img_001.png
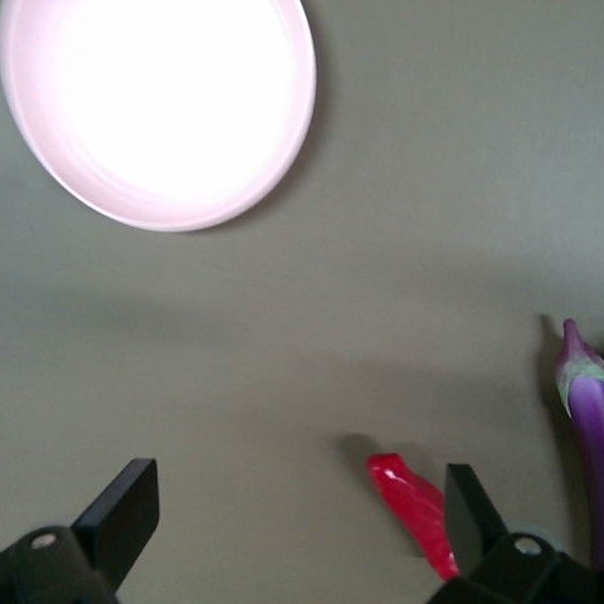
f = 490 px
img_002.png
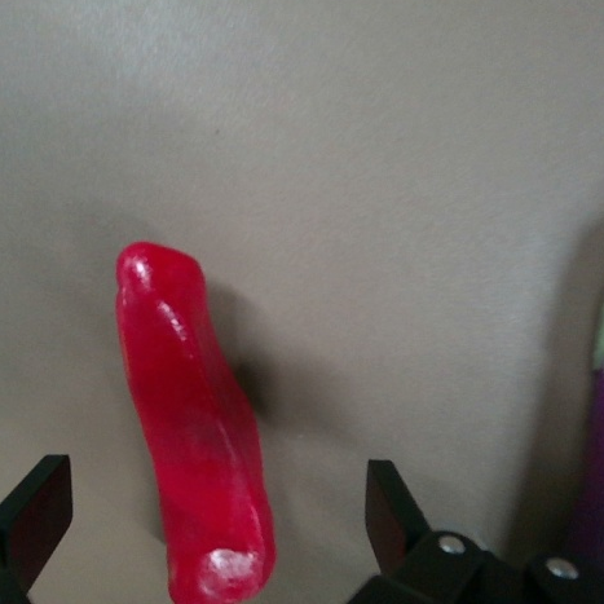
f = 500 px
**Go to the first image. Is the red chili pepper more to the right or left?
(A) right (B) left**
(A)

